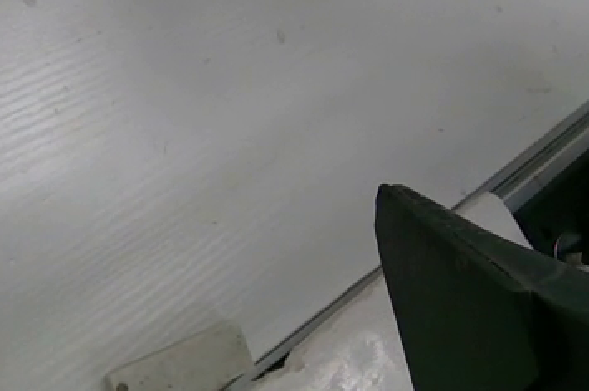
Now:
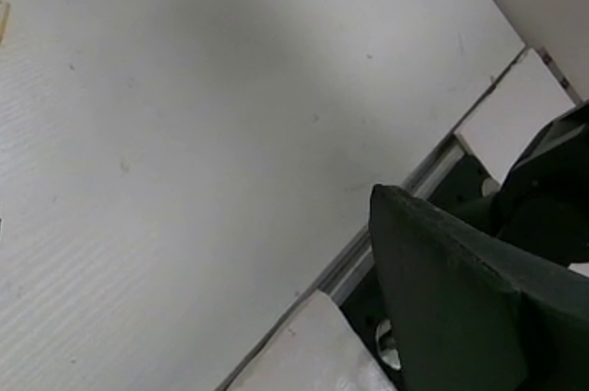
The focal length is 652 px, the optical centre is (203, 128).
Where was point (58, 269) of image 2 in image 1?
[206, 130]
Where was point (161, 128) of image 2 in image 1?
[323, 2]
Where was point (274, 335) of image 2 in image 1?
hidden
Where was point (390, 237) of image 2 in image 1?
on the gripper
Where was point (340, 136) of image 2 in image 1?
[527, 32]
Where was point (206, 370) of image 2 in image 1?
[355, 255]
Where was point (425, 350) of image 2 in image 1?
on the gripper
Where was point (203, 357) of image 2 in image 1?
[352, 241]
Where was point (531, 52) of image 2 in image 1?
out of view
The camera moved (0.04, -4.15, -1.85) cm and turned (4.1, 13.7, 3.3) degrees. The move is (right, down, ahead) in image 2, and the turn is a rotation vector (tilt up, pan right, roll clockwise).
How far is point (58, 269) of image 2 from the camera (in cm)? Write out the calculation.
In image 1: (206, 130)
Lens distortion: small
Without the rotation = (206, 130) rotated by (-4.1, -13.7, -3.3) degrees = (49, 182)
Shift in y = 182 − 269 = -87 px
Pixels from centre = 182 − 128 = 54 px
Depth = (focal length × move down − pixels from centre × move ahead) ÷ shift = (652 × (-4.15) − 54 × (-1.85)) ÷ (-87) = (-2705.8 − (-99.9)) ÷ (-87) = -2605.9 ÷ (-87) = 30.0 cm
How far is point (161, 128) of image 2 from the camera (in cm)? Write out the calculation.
In image 1: (323, 2)
Lens distortion: small
Without the rotation = (323, 2) rotated by (-4.1, -13.7, -3.3) degrees = (159, 49)
Shift in y = 49 − 128 = -79 px
Pixels from centre = 49 − 128 = -79 px
Depth = (focal length × move down − pixels from centre × move ahead) ÷ shift = (652 × (-4.15) − (-79) × (-1.85)) ÷ (-79) = (-2705.8 − 146.15) ÷ (-79) = -2851.95 ÷ (-79) = 36.1 cm
